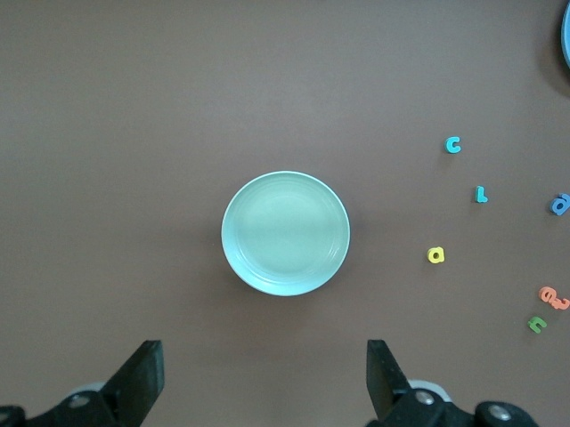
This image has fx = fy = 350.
Question: What is the distance between the camera and the spot at pixel <525, 161>?
Answer: The camera sees the spot at pixel <525, 161> at a depth of 54.3 cm.

Question: What is the distance between the camera and the green plate at <285, 233>?
Answer: The camera sees the green plate at <285, 233> at a depth of 55.2 cm.

Question: What is the distance between the camera and the spot at pixel <364, 143>?
Answer: The camera sees the spot at pixel <364, 143> at a depth of 53.4 cm.

Question: What is the distance between the camera and the spot at pixel <96, 75>?
Answer: The camera sees the spot at pixel <96, 75> at a depth of 51.0 cm.

Question: What is the distance between the camera and the spot at pixel <253, 36>?
Answer: The camera sees the spot at pixel <253, 36> at a depth of 50.4 cm.

Question: What is the distance between the camera and the spot at pixel <142, 319>?
Answer: The camera sees the spot at pixel <142, 319> at a depth of 57.9 cm.

